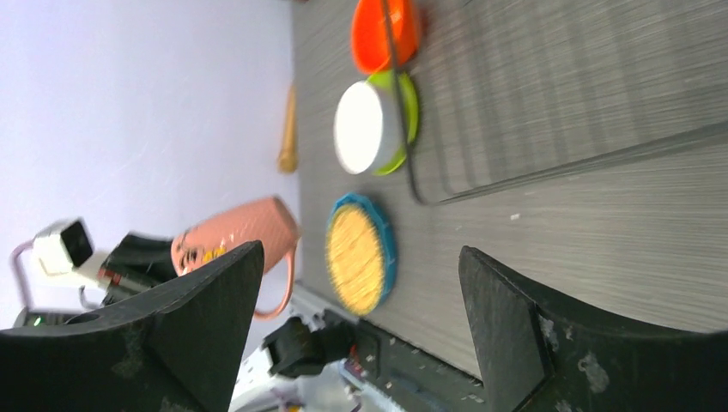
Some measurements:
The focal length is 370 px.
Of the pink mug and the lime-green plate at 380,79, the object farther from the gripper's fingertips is the lime-green plate.
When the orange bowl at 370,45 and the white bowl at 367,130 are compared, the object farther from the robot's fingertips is the orange bowl.
